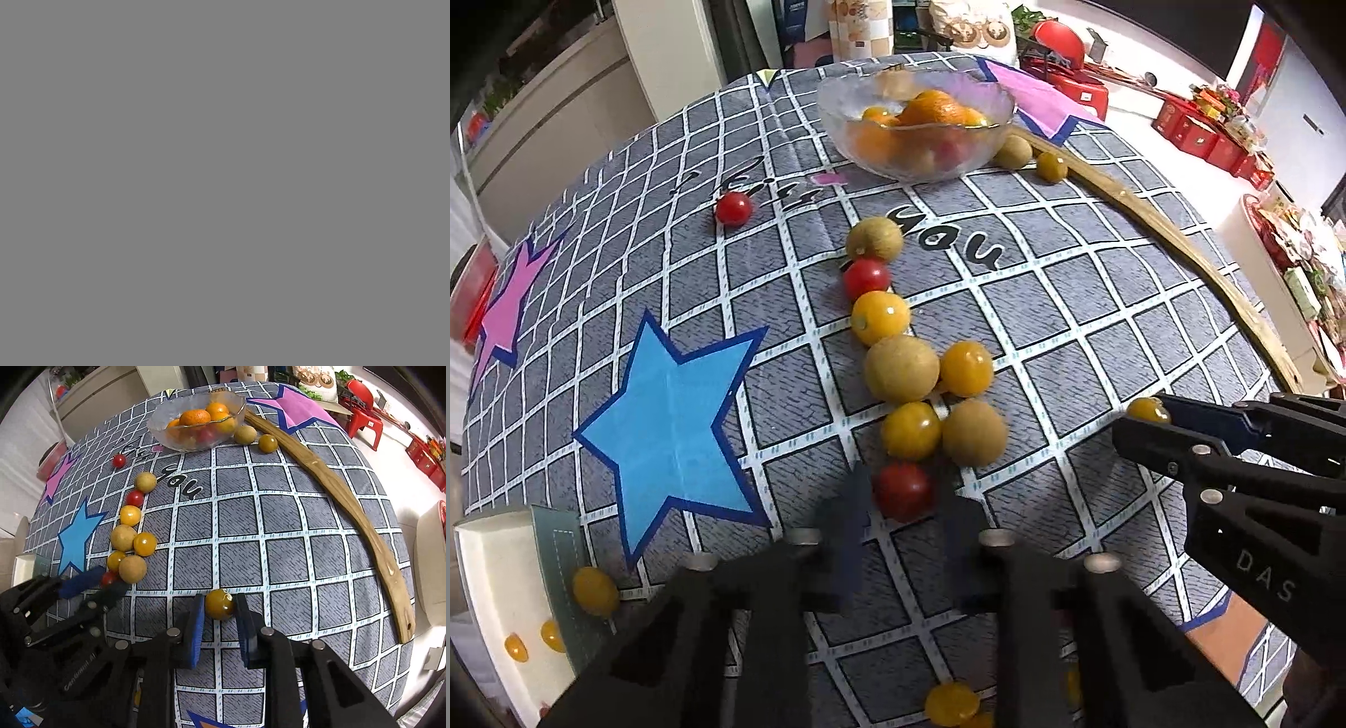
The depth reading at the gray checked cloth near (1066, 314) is 155 mm.
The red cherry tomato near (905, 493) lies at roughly 111 mm from the camera.
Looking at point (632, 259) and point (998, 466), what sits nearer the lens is point (998, 466).
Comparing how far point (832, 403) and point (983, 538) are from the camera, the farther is point (832, 403).
